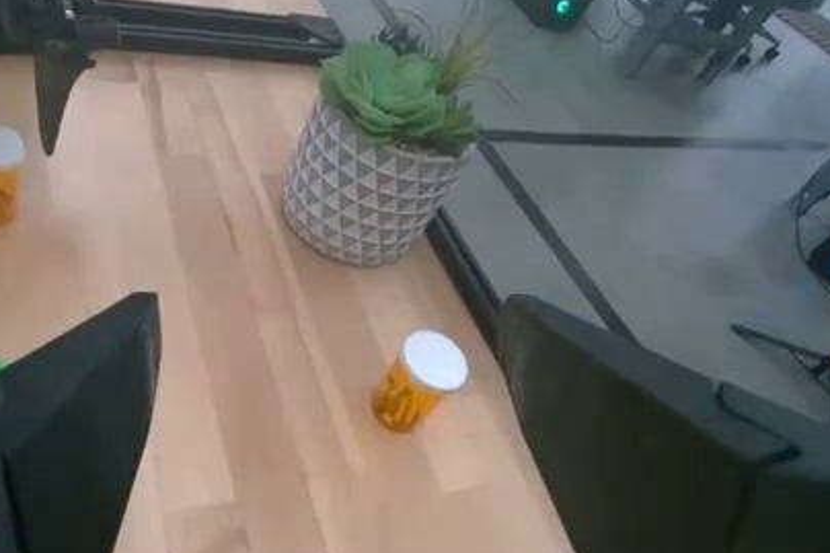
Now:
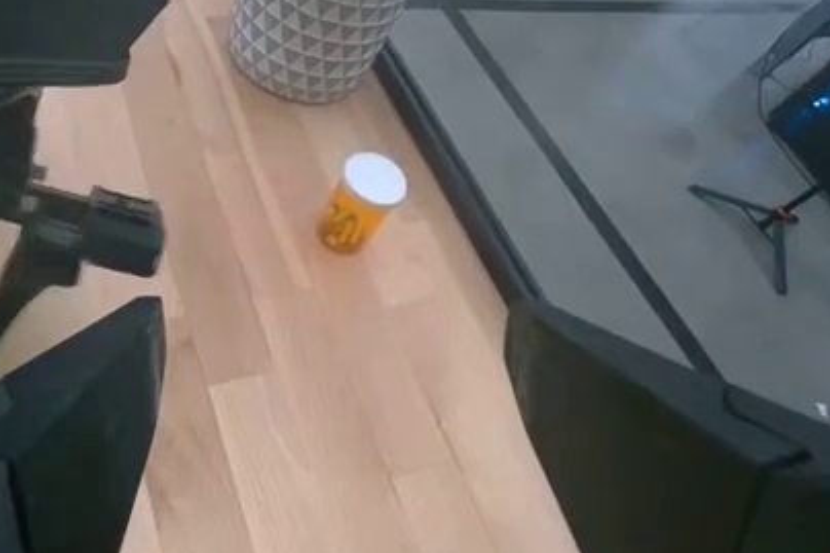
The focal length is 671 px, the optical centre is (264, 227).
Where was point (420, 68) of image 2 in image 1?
[452, 198]
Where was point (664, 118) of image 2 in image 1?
[701, 254]
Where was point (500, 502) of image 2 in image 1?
out of view
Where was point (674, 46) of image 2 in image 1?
[706, 181]
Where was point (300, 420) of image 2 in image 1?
out of view
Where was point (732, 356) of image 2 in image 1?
hidden
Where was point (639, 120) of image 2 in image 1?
[676, 255]
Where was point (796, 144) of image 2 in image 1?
out of view
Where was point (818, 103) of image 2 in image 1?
out of view
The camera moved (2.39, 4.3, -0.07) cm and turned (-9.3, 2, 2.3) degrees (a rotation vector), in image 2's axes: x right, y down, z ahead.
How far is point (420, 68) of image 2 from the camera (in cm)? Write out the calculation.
In image 1: (452, 198)
Lens distortion: small
Without the rotation = (452, 198) rotated by (9.3, -2, -2.3) degrees = (427, 81)
Shift in y = 81 − 68 = 13 px
Pixels from centre = 81 − 227 = -146 px
Depth = (focal length × move down − pixels from centre × move ahead) / shift = (671 × 4.3 − (-146) × (-0.07)) / 13 = (2885.3 − 10.22) / 13 = 2875.08 / 13 = 221.2 cm
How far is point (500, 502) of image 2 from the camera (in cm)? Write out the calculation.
In image 1: out of view, so can't triangulate
Estimated depth ≈ 41.0 cm
